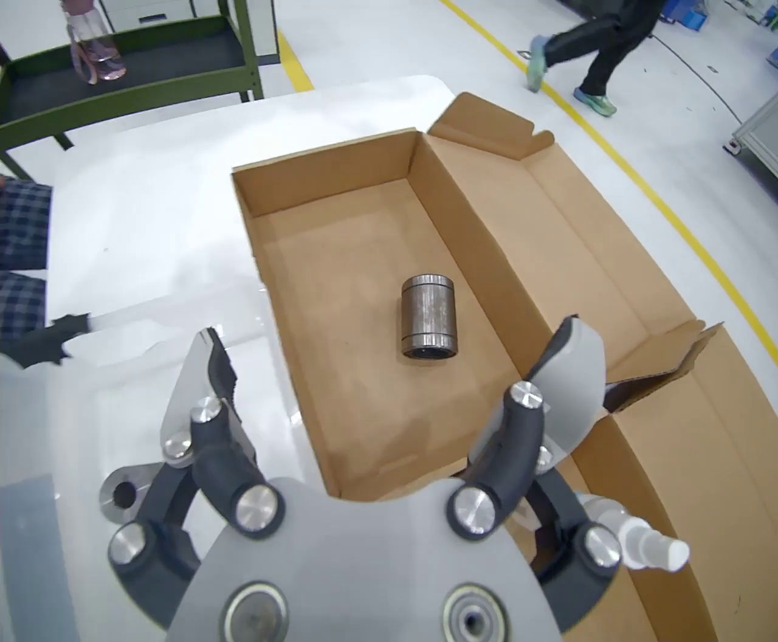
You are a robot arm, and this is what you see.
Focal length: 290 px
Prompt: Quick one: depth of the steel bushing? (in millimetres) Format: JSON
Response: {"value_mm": 253}

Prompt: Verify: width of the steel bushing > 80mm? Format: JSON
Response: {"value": false}

